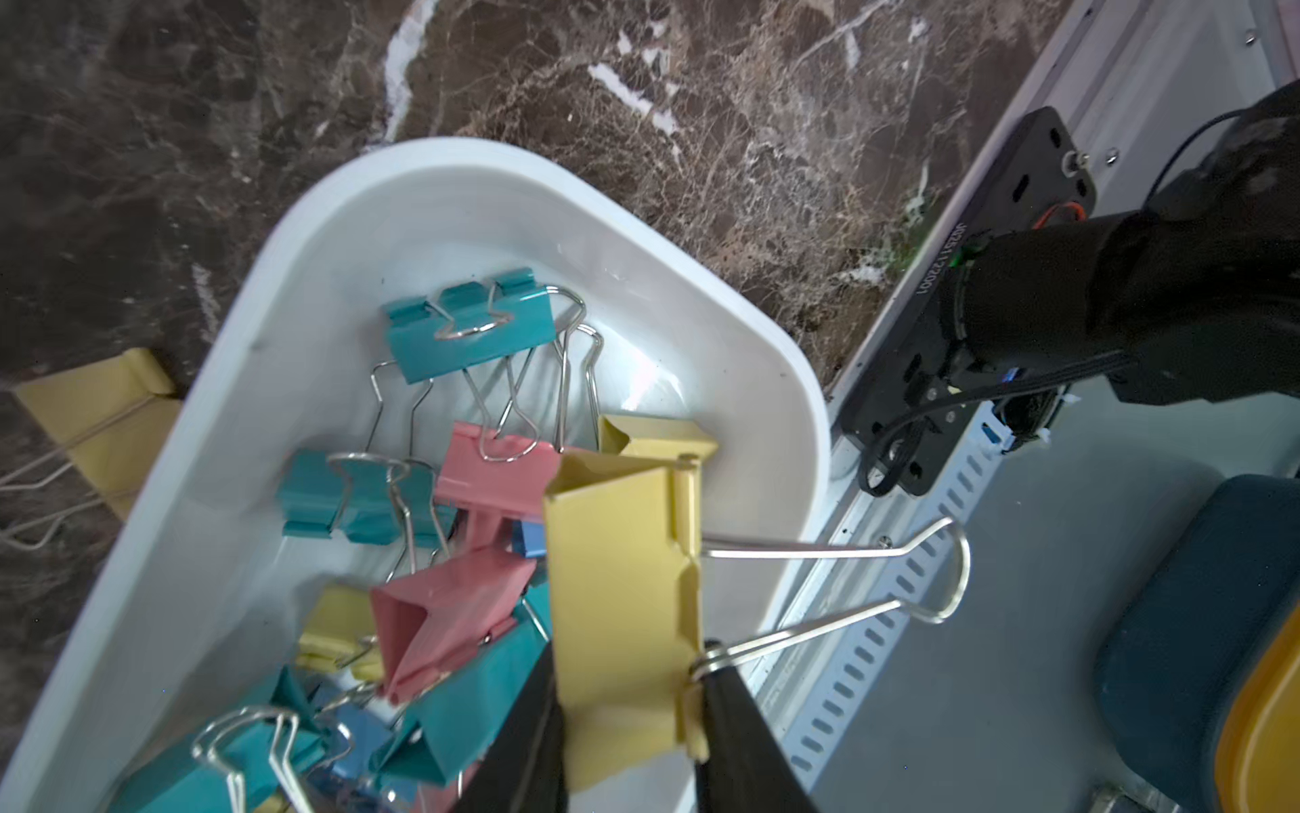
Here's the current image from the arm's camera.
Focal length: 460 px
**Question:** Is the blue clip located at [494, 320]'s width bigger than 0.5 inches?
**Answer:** Yes.

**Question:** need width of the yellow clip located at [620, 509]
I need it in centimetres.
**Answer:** 2.5 centimetres.

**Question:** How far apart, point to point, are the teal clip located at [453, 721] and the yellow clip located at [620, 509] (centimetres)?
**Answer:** 9.0 centimetres.

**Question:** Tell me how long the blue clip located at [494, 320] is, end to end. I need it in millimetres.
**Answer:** 49 millimetres.

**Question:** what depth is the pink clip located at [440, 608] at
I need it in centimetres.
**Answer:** 12.0 centimetres.

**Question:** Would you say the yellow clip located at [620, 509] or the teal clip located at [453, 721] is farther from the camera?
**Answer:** The teal clip.

